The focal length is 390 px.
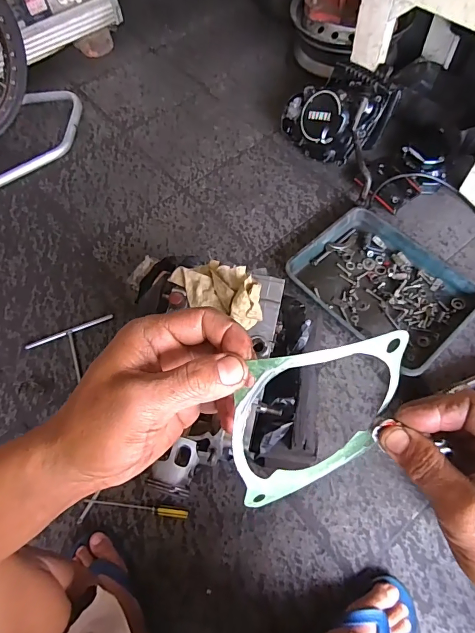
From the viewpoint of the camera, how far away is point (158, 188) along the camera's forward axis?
1041 mm

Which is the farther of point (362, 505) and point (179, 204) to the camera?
point (179, 204)

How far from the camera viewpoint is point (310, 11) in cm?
109.6

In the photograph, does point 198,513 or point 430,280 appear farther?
point 430,280

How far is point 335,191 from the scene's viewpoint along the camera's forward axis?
3.316ft

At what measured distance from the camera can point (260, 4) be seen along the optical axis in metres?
1.428

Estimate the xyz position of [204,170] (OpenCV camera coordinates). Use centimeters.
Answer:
(-9.0, -39.6, 106.2)

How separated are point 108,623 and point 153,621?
11.65 inches

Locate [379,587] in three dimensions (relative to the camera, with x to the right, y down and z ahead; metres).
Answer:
(0.221, 0.421, 0.606)

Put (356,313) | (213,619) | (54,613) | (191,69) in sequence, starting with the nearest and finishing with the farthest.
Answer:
1. (54,613)
2. (213,619)
3. (356,313)
4. (191,69)

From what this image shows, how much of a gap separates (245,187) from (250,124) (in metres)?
0.236

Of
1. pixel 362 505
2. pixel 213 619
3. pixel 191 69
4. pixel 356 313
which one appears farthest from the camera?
pixel 191 69

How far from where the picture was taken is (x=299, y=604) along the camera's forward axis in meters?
0.623

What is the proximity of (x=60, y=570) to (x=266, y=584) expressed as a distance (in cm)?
38.7

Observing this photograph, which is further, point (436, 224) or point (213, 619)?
point (436, 224)

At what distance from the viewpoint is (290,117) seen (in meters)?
1.019

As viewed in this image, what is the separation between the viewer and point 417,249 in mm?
875

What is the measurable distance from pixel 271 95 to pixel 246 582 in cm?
122.3

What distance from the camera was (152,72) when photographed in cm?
126.4

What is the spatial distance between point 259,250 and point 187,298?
439 mm

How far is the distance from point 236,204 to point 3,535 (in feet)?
2.917

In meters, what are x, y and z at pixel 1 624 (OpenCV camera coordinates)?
(-0.177, 0.232, 0.295)

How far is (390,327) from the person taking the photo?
835 millimetres
